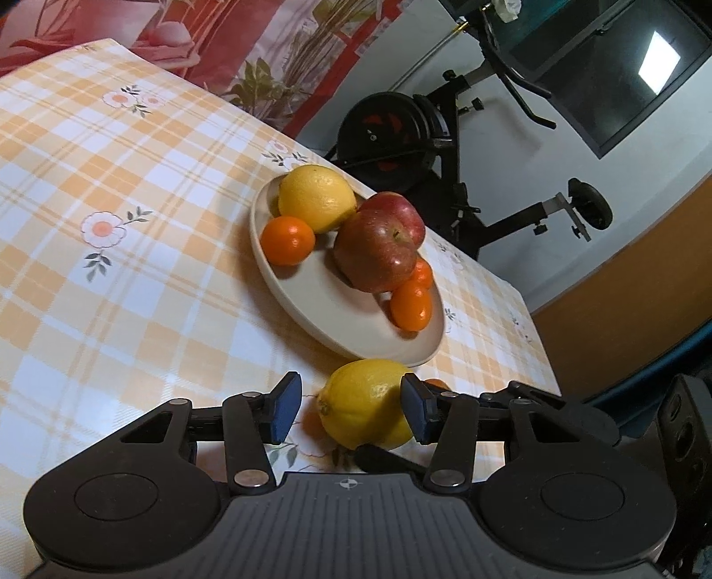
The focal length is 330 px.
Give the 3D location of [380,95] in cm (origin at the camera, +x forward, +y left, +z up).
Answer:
(122.0, -13.7, 87.8)

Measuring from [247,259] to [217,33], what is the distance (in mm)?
538

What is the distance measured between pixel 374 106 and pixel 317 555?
1491 mm

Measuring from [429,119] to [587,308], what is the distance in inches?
35.14

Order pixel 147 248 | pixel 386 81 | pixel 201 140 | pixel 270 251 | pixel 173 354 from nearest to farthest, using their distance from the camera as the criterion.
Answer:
pixel 173 354
pixel 147 248
pixel 270 251
pixel 201 140
pixel 386 81

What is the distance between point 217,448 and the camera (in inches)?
5.57

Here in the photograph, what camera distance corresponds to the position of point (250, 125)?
34.1 centimetres

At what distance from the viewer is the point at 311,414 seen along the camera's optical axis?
19.1 cm

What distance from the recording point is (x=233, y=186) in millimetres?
260

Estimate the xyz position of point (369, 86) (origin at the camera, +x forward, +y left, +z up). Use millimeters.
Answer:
(1310, -96, 996)

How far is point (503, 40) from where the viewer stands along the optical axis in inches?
45.48

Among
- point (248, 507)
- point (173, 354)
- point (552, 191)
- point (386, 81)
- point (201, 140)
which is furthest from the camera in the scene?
point (386, 81)

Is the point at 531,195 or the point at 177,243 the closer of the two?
the point at 177,243

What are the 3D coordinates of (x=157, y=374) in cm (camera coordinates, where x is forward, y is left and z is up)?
(14.5, 9.6, -3.6)

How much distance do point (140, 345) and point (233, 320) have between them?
6.1cm

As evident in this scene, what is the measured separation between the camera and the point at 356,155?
1357mm

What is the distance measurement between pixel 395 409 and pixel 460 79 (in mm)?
1317

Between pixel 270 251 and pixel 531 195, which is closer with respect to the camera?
pixel 270 251

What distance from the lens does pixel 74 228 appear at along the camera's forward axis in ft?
0.48

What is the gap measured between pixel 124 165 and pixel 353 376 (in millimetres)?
223

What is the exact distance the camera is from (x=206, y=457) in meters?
0.14

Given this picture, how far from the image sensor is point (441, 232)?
4.048ft

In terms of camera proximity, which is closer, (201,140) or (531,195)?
(201,140)
